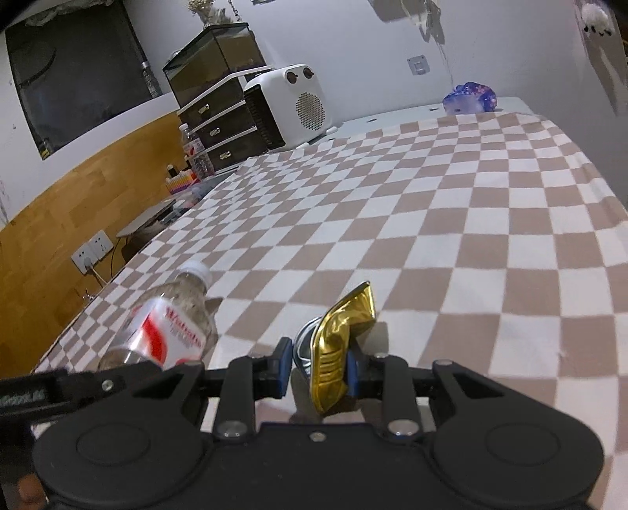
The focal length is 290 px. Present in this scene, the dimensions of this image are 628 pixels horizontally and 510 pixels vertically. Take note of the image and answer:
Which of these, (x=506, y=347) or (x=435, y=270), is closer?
(x=506, y=347)

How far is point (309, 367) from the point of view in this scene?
0.123m

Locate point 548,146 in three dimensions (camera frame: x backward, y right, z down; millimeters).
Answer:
(-268, 298, -165)

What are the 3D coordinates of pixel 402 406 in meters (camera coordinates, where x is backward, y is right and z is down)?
(-0.065, 0.020, 0.033)

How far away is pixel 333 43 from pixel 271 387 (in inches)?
37.92

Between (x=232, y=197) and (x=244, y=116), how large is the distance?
380mm

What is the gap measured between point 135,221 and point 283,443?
1.110 meters

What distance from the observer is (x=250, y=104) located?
0.638 metres

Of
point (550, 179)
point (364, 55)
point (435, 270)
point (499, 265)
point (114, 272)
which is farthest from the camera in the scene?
point (114, 272)

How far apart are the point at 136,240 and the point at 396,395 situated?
1.046 meters

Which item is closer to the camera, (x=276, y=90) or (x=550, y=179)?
(x=550, y=179)

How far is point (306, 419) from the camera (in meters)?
0.142

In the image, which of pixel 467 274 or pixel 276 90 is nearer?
pixel 467 274

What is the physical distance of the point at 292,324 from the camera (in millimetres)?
206

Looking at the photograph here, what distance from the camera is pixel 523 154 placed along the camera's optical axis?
0.904ft

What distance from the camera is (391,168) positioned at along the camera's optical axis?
1.222ft

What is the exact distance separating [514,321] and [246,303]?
0.206 m

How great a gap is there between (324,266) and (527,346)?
0.171m

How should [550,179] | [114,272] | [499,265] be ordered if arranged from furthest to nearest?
[114,272] > [550,179] > [499,265]

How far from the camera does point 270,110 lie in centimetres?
62.1

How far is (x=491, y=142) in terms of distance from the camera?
1.102ft

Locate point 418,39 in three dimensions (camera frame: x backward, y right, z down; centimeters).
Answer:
(-58.5, 27.4, -64.9)

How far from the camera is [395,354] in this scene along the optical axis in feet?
0.506
